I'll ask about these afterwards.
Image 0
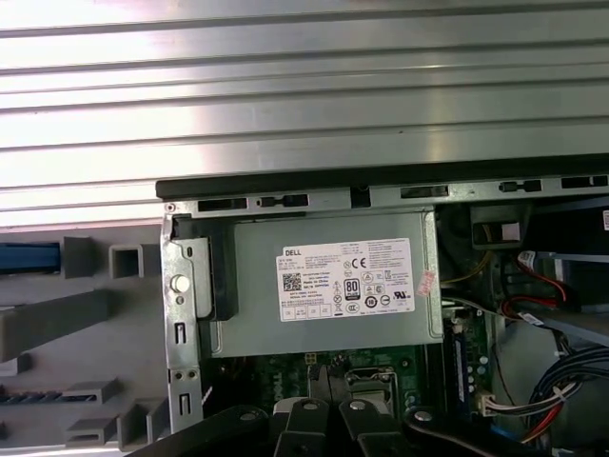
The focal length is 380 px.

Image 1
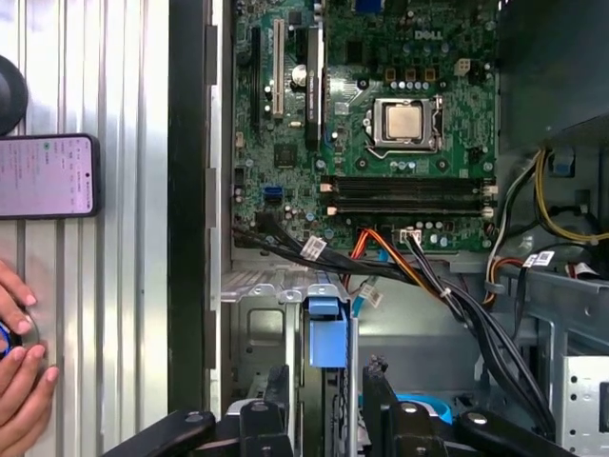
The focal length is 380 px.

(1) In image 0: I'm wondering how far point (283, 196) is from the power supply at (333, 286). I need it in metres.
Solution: Approx. 0.058 m.
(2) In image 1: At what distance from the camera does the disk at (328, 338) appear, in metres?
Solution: Approx. 0.214 m.
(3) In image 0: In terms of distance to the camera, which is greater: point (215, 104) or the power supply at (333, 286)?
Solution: Point (215, 104).
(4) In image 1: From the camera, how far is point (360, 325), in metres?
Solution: Approx. 0.371 m.
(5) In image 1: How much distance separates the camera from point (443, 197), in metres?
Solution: Approx. 0.345 m.
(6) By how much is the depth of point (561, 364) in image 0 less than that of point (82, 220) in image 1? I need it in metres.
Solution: 0.059 m.
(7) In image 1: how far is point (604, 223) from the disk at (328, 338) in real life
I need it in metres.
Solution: Approx. 0.314 m.
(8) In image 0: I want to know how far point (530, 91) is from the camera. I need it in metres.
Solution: Approx. 0.380 m.
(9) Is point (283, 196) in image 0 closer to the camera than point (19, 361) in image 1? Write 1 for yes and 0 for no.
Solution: 1
